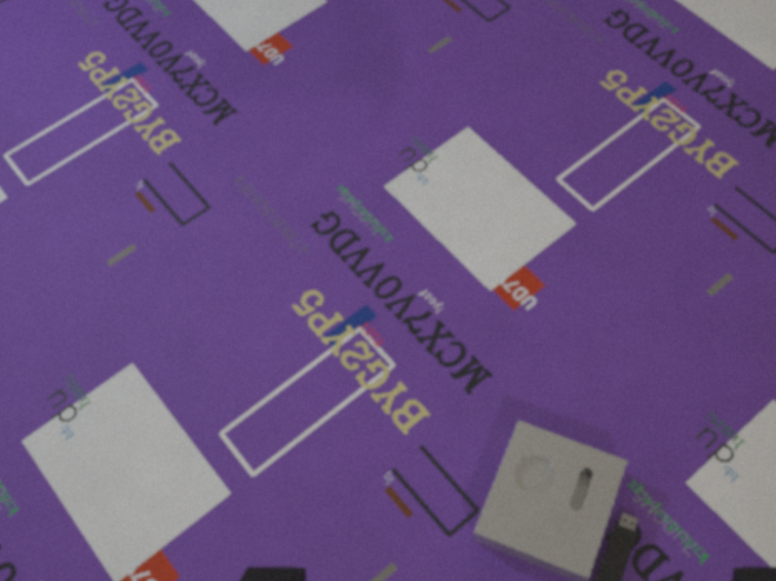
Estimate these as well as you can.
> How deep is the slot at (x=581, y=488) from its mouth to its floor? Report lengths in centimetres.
1.2 cm
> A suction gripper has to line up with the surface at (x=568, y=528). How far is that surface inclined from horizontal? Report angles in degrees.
0°
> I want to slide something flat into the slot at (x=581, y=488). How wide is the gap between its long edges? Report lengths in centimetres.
0.6 cm
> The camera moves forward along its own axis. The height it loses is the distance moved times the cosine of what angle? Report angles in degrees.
30°
